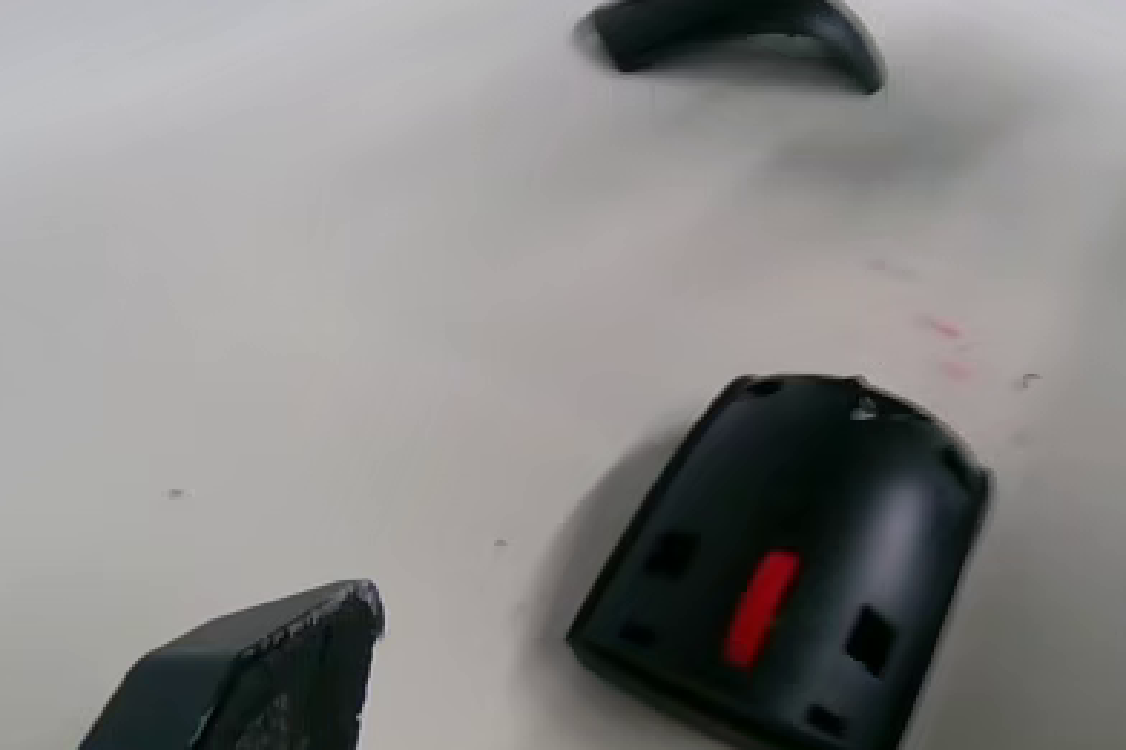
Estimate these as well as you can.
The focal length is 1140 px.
The true width of the glossy black curved mouse cover at column 774, row 593 is 6 cm.
The estimated depth of the glossy black curved mouse cover at column 774, row 593 from the camera is 19 cm.
